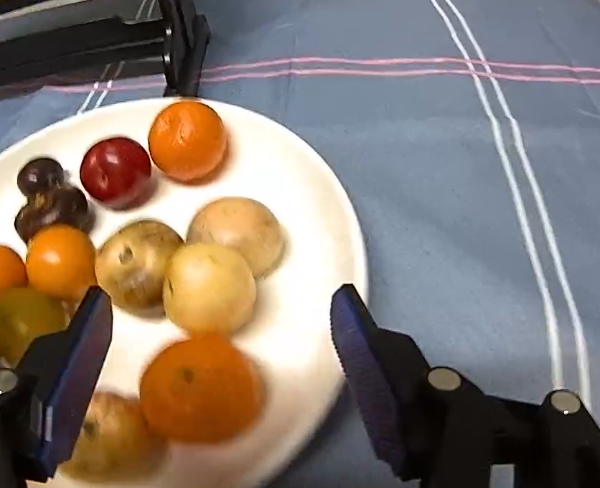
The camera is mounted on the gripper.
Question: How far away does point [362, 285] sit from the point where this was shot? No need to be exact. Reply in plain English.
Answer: The depth is 172 millimeters.

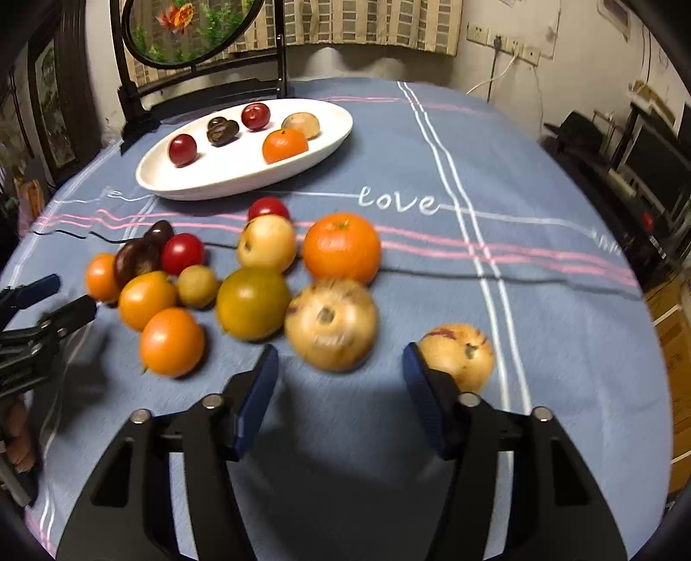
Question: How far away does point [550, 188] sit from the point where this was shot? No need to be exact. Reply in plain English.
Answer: The depth is 223 millimeters.

